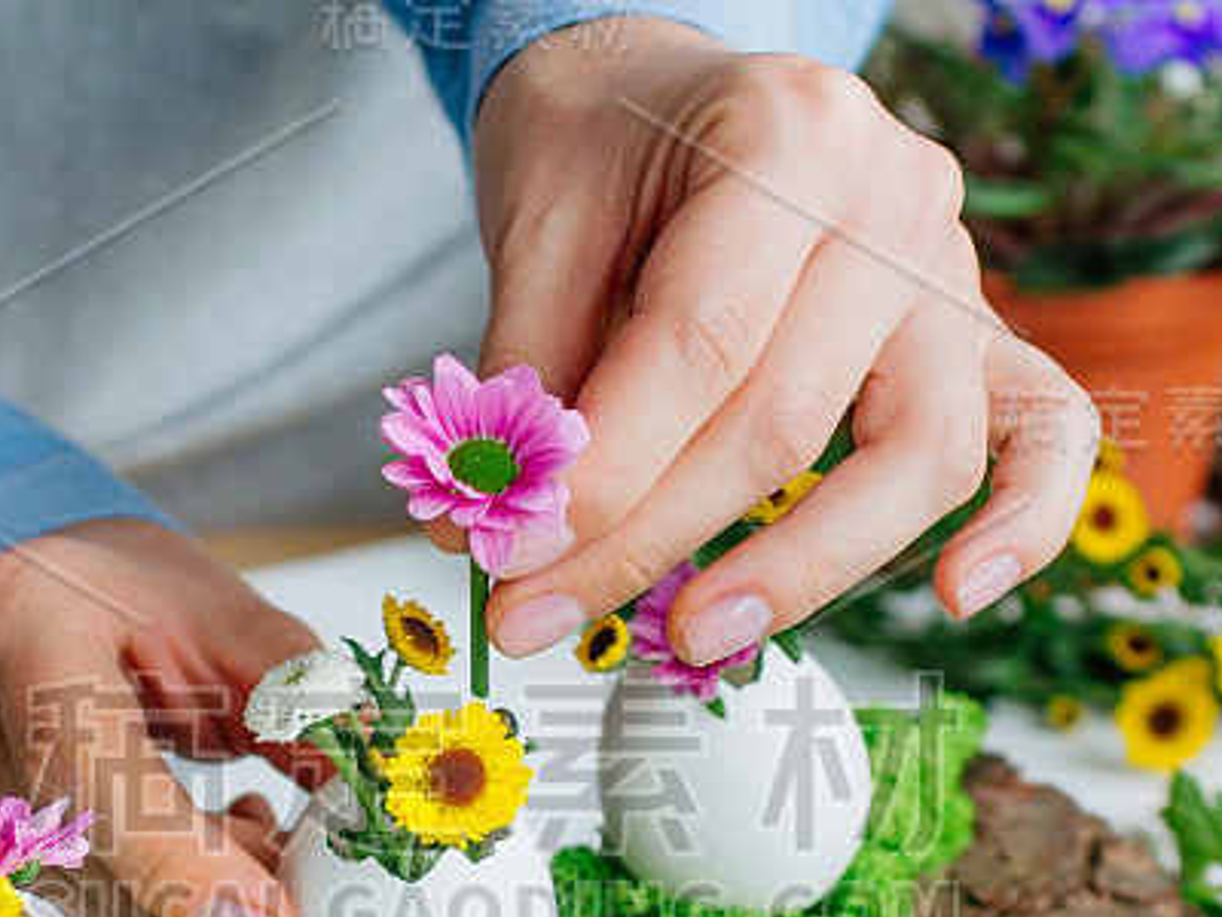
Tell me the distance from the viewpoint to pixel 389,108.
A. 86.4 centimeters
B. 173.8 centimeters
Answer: A.
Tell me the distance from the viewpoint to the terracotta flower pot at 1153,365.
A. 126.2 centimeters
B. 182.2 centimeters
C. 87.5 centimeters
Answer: C.
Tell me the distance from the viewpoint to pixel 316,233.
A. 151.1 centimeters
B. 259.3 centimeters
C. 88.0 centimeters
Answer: C.
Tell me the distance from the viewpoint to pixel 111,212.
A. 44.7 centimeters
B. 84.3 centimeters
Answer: B.
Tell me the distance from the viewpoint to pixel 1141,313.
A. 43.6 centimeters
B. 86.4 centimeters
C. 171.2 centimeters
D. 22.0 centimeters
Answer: B.
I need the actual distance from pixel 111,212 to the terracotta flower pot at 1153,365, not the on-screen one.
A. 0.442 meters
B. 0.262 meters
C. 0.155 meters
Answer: B.
